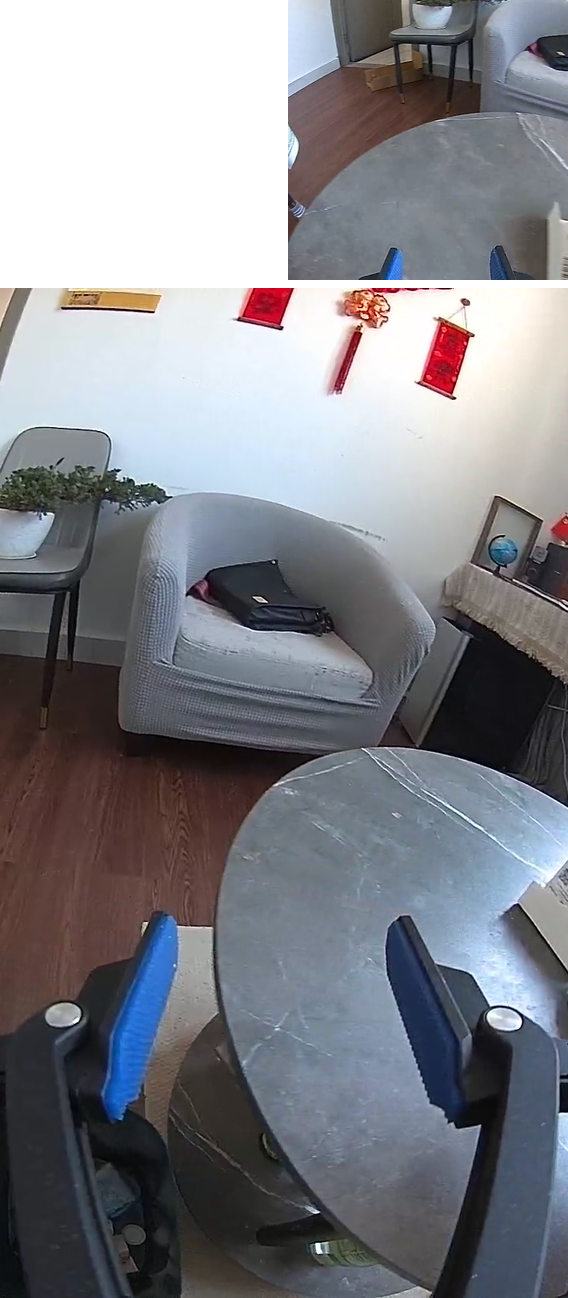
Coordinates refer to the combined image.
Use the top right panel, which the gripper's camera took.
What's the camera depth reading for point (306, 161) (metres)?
1.15
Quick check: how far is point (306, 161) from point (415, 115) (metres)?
0.63
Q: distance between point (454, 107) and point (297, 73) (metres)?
1.38
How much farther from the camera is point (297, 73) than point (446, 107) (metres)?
0.47
